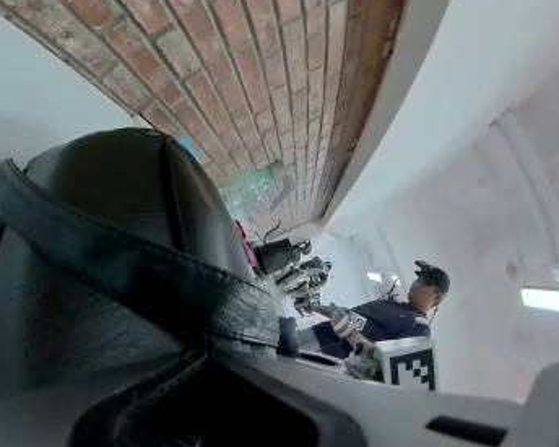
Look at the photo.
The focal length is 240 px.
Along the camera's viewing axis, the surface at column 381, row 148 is 105.0cm out.
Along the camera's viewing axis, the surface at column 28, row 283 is 7.8cm out.
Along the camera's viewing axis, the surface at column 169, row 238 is 12.1cm out.
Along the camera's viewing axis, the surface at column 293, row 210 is 211.5cm out.
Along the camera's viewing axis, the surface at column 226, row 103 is 58.7cm out.
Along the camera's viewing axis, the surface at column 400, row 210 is 329.9cm out.
